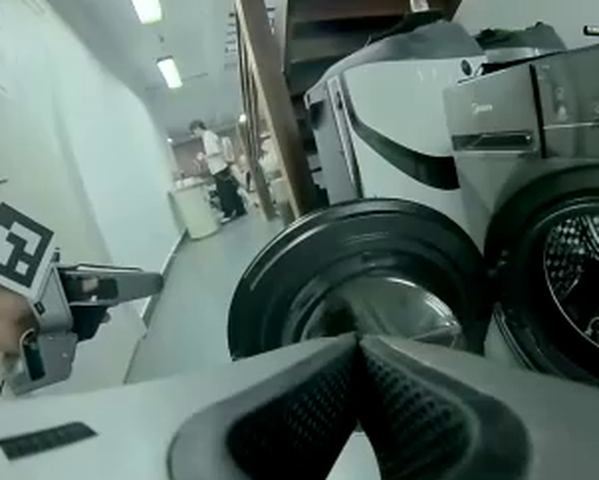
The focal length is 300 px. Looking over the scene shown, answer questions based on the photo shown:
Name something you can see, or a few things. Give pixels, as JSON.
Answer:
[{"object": "door", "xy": [354, 282]}]

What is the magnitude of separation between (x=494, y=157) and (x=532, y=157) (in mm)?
79

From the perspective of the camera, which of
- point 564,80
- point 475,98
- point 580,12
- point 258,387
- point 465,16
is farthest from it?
point 465,16

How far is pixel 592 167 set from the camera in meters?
0.278

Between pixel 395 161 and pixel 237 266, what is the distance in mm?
2242

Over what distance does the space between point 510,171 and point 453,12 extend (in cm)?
206.0

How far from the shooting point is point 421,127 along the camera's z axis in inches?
31.33

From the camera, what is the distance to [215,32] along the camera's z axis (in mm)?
3363

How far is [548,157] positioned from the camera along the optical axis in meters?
0.339

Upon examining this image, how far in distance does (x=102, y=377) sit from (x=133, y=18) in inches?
137.05

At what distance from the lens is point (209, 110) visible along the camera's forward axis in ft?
14.250

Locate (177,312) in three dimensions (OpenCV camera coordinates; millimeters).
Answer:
(-922, 557, 2277)

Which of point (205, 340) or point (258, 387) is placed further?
point (205, 340)

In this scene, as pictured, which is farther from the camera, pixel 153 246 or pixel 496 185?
pixel 153 246

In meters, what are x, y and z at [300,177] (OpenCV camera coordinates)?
(0.001, -0.405, 1.941)

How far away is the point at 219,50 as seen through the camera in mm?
3753

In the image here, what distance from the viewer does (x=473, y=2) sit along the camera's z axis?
1427 mm

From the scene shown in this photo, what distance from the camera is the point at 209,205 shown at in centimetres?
440.4
